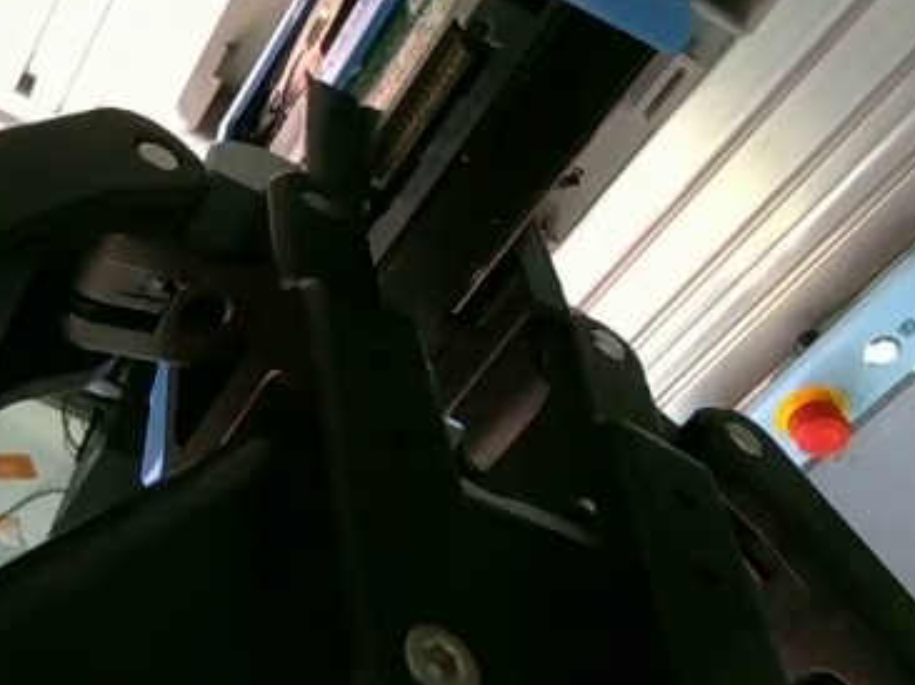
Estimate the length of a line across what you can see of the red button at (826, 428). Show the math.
True size ≈ 3.1 cm
Endpoints: (788, 428), (851, 428)
Size in the image = 851 - 788 = 63 px
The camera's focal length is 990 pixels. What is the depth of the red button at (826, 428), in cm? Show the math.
Distance = focal length · true size / size in the image = 990 · 3.1 / 63 = 48.7 cm
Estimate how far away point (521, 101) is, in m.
0.128
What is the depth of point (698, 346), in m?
0.553
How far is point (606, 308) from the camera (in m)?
0.544
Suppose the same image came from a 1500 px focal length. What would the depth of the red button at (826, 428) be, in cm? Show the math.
Distance = focal length · true size / size in the image = 1500 · 3.1 / 63 = 73.8 cm
